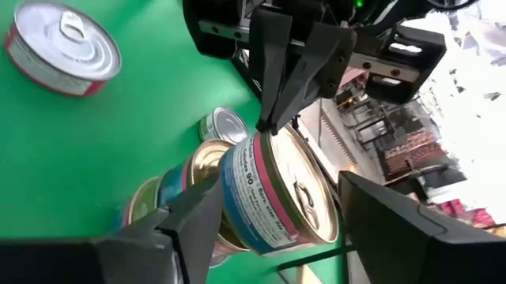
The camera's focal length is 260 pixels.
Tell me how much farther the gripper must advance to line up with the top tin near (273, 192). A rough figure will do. 1 in
